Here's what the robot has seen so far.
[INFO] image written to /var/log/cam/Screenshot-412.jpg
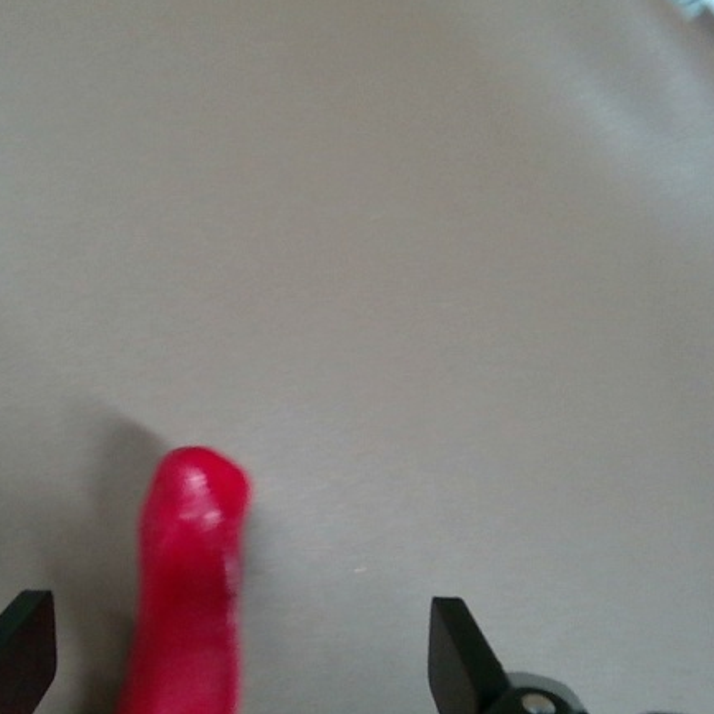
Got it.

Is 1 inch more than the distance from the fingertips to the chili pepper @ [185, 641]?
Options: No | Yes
Yes

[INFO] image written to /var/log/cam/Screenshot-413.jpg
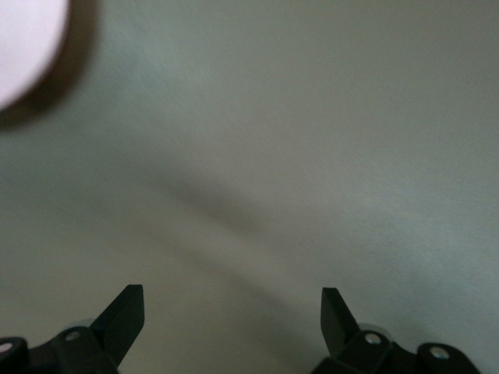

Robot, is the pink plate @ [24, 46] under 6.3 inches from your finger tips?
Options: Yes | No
No

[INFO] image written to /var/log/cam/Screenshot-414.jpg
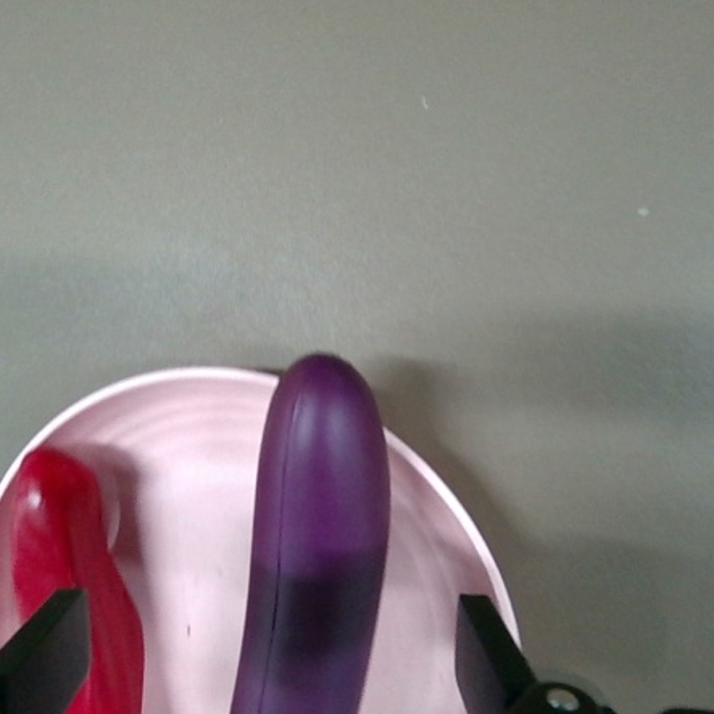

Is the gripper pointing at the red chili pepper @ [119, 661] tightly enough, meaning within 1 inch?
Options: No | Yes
No

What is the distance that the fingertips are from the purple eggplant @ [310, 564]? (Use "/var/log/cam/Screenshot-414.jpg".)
0.9 inches.

